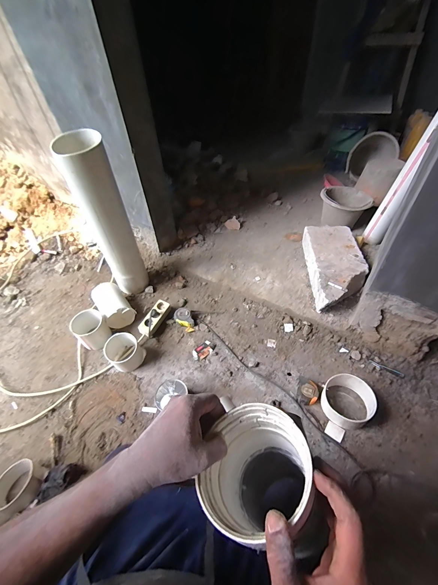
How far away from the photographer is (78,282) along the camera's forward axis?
4.340 ft

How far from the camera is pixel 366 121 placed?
1.64m

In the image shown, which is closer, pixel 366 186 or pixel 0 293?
pixel 0 293

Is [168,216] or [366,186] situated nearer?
[168,216]

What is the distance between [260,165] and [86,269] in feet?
6.01

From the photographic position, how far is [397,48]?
1645 mm

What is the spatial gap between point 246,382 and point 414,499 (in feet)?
1.71

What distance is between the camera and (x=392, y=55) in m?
1.68

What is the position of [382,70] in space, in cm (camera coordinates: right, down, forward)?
(109.8, -149.2, 174.4)

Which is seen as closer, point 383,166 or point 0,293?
point 0,293

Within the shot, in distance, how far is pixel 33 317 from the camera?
116.4 cm

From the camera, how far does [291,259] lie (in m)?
1.24

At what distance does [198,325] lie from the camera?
108.7cm

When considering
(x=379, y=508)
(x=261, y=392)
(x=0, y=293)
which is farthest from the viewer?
(x=0, y=293)

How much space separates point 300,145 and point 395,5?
2.850 feet

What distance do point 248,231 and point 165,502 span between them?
1.23 metres

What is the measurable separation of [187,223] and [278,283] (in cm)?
62.3

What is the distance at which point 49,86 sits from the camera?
98.4cm

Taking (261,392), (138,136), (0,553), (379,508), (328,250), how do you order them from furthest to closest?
(328,250) > (138,136) > (261,392) > (379,508) > (0,553)

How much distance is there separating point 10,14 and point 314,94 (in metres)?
1.91

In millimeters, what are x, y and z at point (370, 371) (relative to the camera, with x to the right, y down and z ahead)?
(525, 272, 897)

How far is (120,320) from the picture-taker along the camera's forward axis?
1.07 m

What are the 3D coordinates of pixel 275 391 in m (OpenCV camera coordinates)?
(0.193, 0.336, 0.883)
